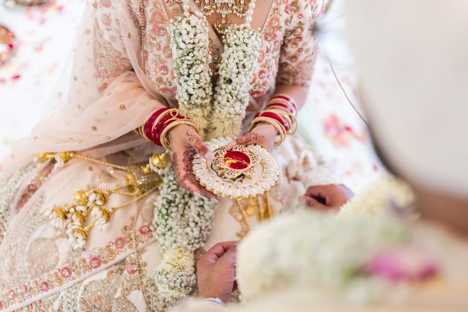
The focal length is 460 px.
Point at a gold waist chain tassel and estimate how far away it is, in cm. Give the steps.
Location: (100, 195)
Endpoints: (50, 220), (169, 161)
Apparent size = √((169 - 50)² + (220 - 161)²) = 133 px
Physical size ≈ 25.0 cm
Depth = focal length · physical size / apparent size = 460 · 25.0 / 133 = 86.5 cm
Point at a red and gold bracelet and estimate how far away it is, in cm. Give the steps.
Location: (162, 126)
Endpoints: (139, 134), (185, 117)
Apparent size = √((185 - 139)² + (134 - 117)²) = 49 px
Physical size ≈ 9.2 cm
Depth = focal length · physical size / apparent size = 460 · 9.2 / 49 = 86.4 cm
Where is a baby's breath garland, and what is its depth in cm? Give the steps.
Location: (225, 120)
Endpoints: (169, 298), (230, 26)
Apparent size = √((230 - 169)² + (298 - 26)²) = 279 px
Physical size ≈ 49.4 cm
Depth = focal length · physical size / apparent size = 460 · 49.4 / 279 = 81.4 cm
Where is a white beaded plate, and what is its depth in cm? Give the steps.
Location: (237, 169)
Endpoints: (193, 165), (279, 173)
Apparent size = √((279 - 193)² + (173 - 165)²) = 86 px
Physical size ≈ 14.1 cm
Depth = focal length · physical size / apparent size = 460 · 14.1 / 86 = 75.4 cm
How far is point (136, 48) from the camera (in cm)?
86.2
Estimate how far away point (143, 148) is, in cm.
98.6
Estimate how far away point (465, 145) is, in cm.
43.9
